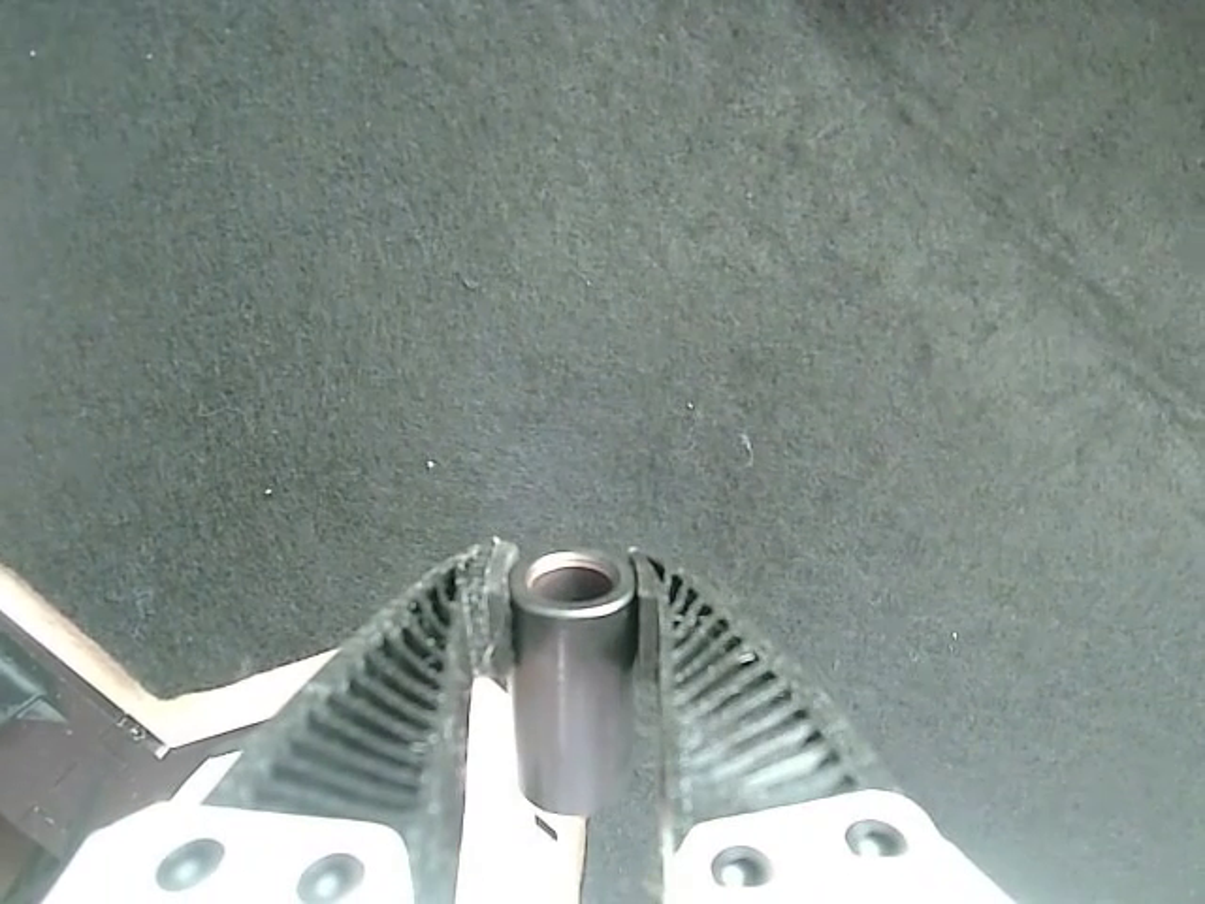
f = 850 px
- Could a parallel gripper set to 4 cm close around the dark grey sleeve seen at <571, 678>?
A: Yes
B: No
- A: Yes
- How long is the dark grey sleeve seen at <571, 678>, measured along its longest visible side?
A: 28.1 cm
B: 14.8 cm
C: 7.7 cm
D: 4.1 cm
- D: 4.1 cm
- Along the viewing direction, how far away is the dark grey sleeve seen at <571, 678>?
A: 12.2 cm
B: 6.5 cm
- A: 12.2 cm
